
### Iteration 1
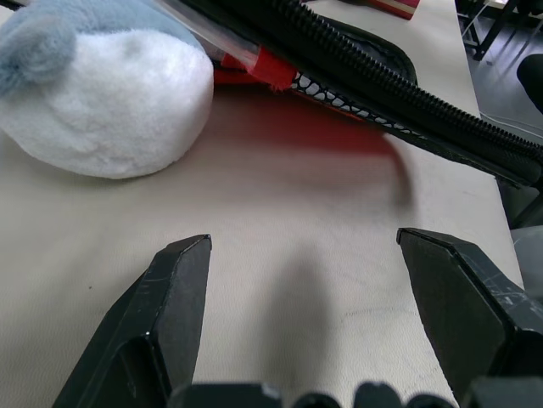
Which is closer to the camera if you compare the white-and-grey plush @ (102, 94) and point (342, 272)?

It's the white-and-grey plush @ (102, 94).

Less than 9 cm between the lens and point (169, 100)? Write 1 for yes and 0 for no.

0

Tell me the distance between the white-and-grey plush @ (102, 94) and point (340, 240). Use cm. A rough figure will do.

That's roughly 11 cm.


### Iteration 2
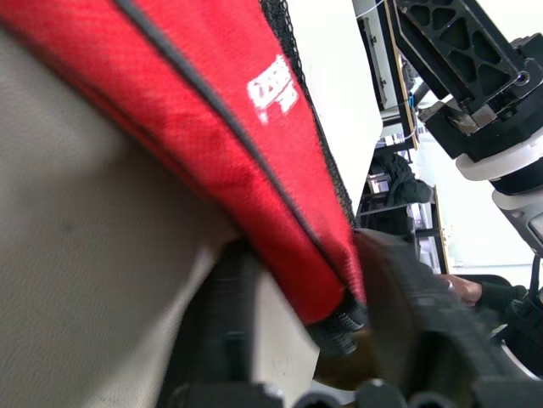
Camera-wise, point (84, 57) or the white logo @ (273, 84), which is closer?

It looks like point (84, 57) is nearer.

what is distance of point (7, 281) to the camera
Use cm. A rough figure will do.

About 7 cm.

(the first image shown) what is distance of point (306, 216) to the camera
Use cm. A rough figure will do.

Looks like 16 cm.

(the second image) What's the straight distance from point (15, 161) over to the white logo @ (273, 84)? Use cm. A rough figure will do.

About 7 cm apart.

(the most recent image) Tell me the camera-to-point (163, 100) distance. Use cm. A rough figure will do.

Roughly 7 cm.

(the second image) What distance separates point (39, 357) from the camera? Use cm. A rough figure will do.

Estimated at 7 cm.

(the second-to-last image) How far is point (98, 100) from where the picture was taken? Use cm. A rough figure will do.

Looks like 11 cm.

